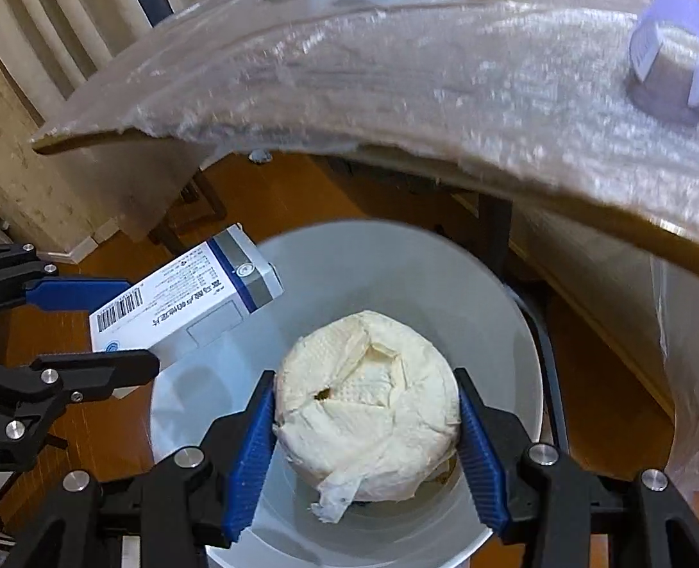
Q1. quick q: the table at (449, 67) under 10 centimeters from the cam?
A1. no

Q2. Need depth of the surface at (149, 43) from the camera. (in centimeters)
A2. 30.8 centimeters

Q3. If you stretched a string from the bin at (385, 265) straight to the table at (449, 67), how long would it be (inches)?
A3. 7.2 inches

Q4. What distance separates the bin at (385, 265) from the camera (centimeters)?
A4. 30.4 centimeters

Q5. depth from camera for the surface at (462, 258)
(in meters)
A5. 0.261 meters

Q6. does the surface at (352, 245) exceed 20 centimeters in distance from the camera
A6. yes

